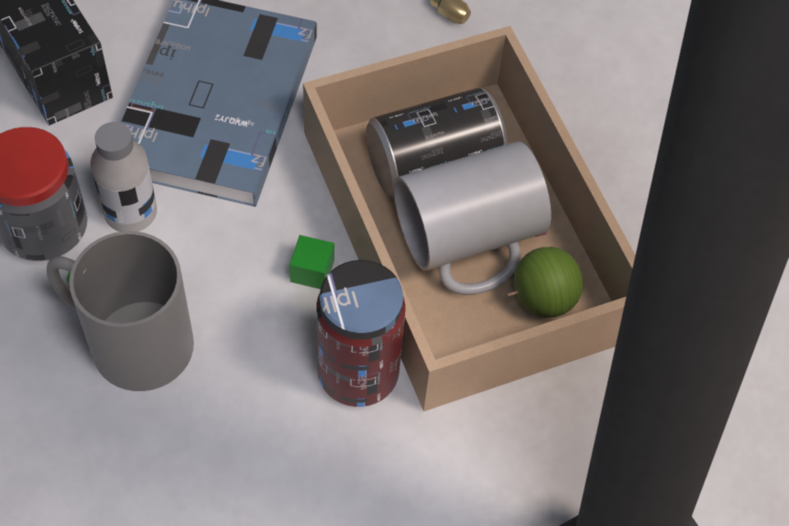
**Question:** Depth estimate for the jar @ 359,332, please. I need it in centimetres.
**Answer:** approx. 100.8 cm

**Question:** Depth estimate for the surface at 639,190, please. I need it in centimetres.
**Answer:** approx. 124.3 cm

**Question:** Depth estimate for the surface at 389,329, please. I need it in centimetres.
**Answer:** approx. 102.1 cm

**Question:** Depth estimate for the bottle @ 122,179, please. I need it in centimetres.
**Answer:** approx. 112.9 cm

**Question:** Depth estimate for the mug @ 472,211, please. I need it in centimetres.
**Answer:** approx. 111.3 cm

**Question:** Depth estimate for the can @ 433,134, please. I need it in centimetres.
**Answer:** approx. 117.4 cm

**Question:** From this vantage point, how far off is the surface at 338,267 (centimetres)?
**Answer:** approx. 103.3 cm

